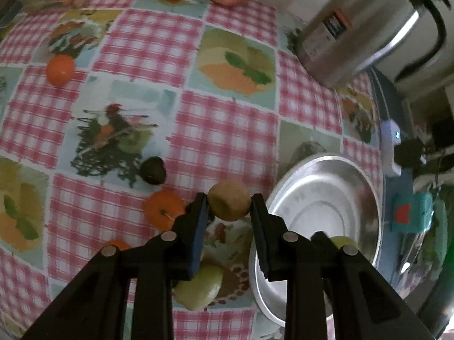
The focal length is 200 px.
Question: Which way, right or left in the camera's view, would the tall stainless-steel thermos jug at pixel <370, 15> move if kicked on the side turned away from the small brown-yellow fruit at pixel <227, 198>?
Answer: left

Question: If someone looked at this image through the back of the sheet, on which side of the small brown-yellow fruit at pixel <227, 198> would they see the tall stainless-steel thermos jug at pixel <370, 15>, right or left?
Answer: left

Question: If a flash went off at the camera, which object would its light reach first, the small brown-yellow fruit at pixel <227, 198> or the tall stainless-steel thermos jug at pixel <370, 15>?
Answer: the small brown-yellow fruit

